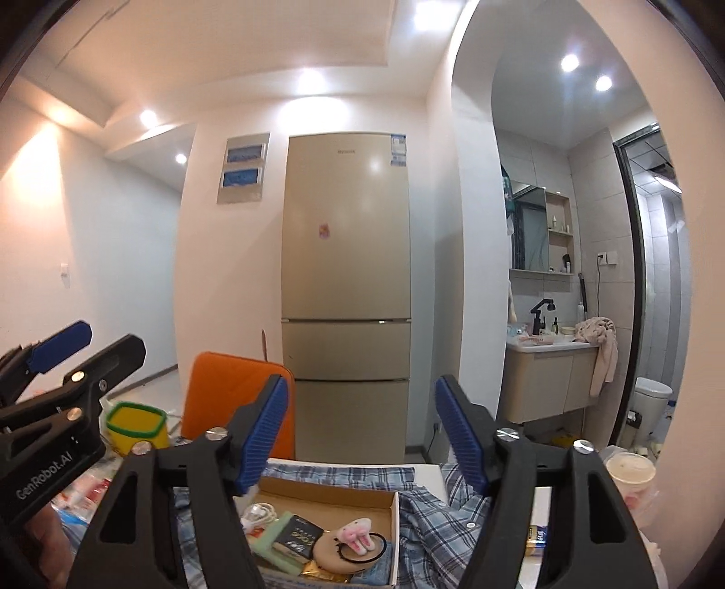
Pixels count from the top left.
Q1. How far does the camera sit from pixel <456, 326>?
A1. Close to 1.26 m.

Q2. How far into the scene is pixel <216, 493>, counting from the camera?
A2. Pixel <216, 493> sits about 0.05 m away.

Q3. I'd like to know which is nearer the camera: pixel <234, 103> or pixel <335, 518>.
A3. I'd say pixel <335, 518>.

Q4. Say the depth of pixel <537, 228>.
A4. Maybe 1.57 m.

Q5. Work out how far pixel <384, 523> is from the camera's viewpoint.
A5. Roughly 0.32 m from the viewpoint.

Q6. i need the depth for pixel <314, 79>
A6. Somewhere near 1.36 m.

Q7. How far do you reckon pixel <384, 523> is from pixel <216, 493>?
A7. I'd say 0.40 m.

